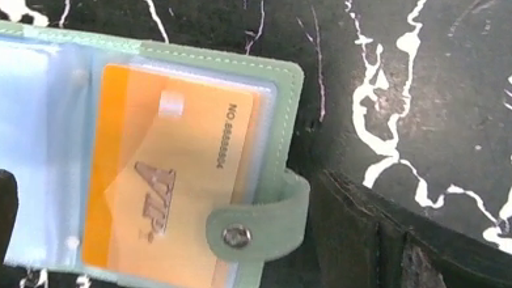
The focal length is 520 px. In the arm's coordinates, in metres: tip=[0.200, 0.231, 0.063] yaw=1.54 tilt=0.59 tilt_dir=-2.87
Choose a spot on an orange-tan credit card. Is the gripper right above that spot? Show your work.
Orange-tan credit card: pixel (170, 131)
Where the gripper would land: (186, 136)
Gap right in the picture ≈ -0.006 m
Gap up in the picture ≈ 0.002 m
Picture right, in the arm's axes = (cos(yaw), sin(yaw)) = (cos(1.54), sin(1.54)) = (0.031, 1.000)
Picture up, in the arm's axes = (-sin(yaw), cos(yaw)) = (-1.000, 0.031)
Move = gap right × picture right + gap up × picture up = -0.006 × (0.031, 1.000) + 0.002 × (-1.000, 0.031) = (-0.002, -0.006) m
Target = tip + move = (0.200, 0.231) + (-0.002, -0.006) = (0.198, 0.225) m
Distance to move = √((-0.002)² + (-0.006)²) = 0.006 m
Lined up (within 0.02 m)? 0.006 < 0.02, so yes
